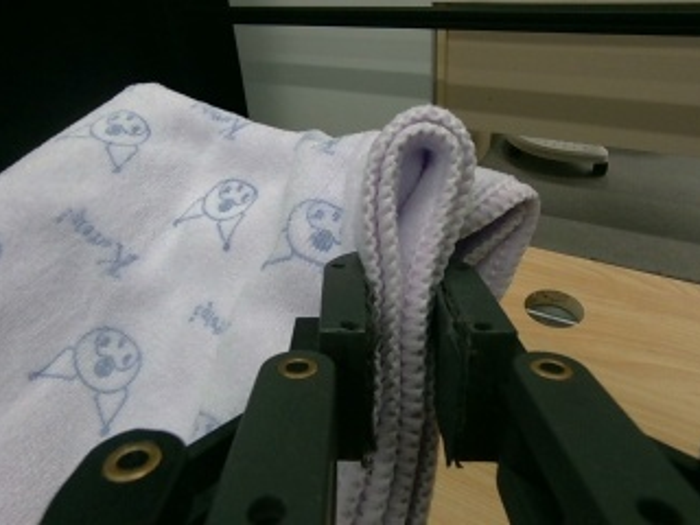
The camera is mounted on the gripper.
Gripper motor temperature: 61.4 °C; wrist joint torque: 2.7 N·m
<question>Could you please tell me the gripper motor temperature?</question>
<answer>The gripper motor temperature is 61.4 °C.</answer>
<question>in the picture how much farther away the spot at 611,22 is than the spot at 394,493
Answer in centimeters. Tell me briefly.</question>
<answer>Around 84.4 centimeters, I think.</answer>
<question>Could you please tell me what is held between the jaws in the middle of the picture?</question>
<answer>A folded white cloth</answer>
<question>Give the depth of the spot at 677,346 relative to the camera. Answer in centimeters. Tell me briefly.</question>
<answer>It's roughly 36.8 centimeters from the lens.</answer>
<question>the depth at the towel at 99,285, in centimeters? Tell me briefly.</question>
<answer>The camera is 12.6 centimeters from the towel at 99,285.</answer>
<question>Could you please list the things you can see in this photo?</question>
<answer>There is a white cloth with blue drawings, a dark gripper, and a wooden surface with a round hole.</answer>
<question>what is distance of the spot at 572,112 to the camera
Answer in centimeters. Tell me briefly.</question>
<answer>Close to 127.1 centimeters.</answer>
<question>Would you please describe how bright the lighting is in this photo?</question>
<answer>Fairly dim indoor lighting</answer>
